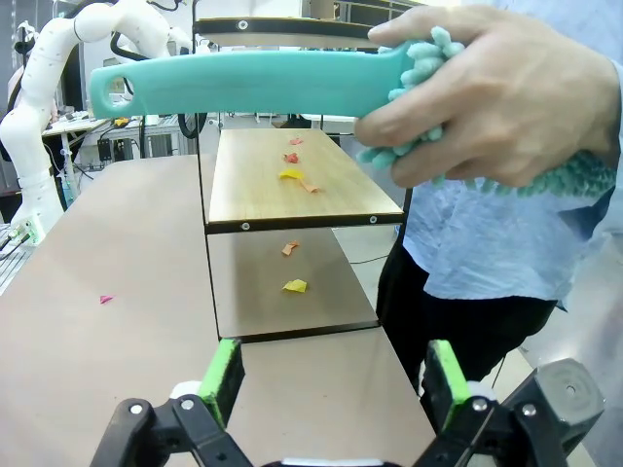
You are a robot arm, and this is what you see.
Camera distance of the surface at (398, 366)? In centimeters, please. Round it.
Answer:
~38 centimeters.
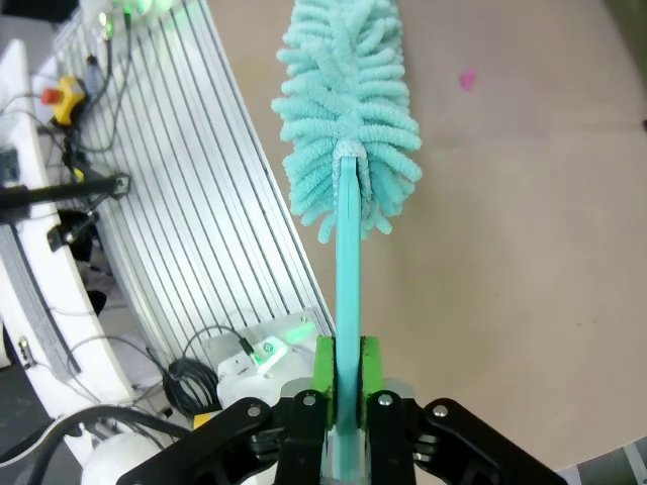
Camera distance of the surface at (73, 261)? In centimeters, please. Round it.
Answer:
~61 centimeters.
